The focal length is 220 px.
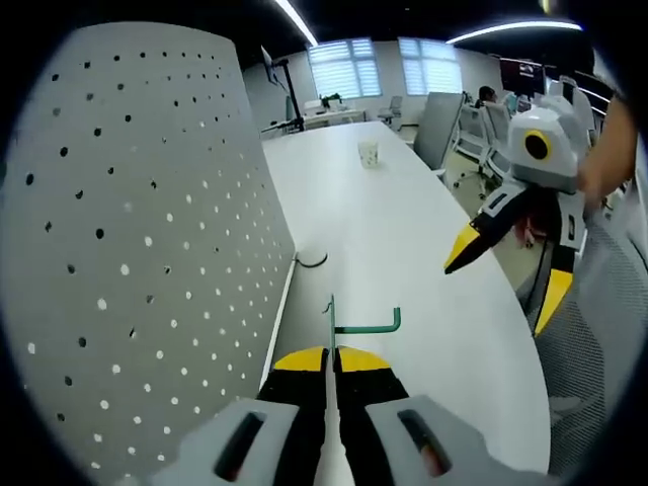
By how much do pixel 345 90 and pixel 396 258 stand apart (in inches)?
223.53

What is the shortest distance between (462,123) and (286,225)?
95.23 inches

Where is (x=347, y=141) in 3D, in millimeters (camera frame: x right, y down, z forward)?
(107, -550, 1018)

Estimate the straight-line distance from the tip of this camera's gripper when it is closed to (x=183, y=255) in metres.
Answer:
0.111

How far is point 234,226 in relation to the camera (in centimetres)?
20.2

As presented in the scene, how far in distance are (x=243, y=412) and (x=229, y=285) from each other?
0.154m

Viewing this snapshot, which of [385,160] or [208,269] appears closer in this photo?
[208,269]

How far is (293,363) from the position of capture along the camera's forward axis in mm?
84

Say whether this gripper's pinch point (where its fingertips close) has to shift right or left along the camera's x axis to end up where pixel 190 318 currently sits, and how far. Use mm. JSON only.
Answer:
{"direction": "left", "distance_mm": 98}

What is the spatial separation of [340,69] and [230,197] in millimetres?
5847

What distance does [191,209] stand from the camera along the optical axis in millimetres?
141

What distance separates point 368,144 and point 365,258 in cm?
45.4

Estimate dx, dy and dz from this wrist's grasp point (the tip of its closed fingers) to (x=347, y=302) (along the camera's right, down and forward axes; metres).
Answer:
(0.031, 0.026, 0.165)

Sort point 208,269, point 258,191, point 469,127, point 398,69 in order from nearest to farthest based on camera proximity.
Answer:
point 208,269
point 258,191
point 469,127
point 398,69

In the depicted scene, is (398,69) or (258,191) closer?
(258,191)

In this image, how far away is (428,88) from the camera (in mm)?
4108

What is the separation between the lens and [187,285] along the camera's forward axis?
0.132m

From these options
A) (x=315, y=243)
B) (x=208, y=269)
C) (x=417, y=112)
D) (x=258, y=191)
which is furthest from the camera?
(x=417, y=112)

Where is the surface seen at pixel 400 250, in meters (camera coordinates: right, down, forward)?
(0.123, 0.006, 0.347)

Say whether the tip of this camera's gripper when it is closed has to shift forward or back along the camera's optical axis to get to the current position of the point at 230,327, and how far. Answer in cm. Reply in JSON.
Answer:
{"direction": "forward", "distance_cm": 5.2}

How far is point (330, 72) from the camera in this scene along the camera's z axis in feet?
13.348

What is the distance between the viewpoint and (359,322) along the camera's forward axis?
0.261m

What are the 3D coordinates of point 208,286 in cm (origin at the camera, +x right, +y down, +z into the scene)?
(-9.8, 3.2, 15.5)

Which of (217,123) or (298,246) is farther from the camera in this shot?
(298,246)

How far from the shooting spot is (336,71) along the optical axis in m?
4.053

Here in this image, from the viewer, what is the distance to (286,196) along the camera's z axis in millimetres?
597

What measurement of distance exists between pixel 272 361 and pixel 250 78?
5.671 m
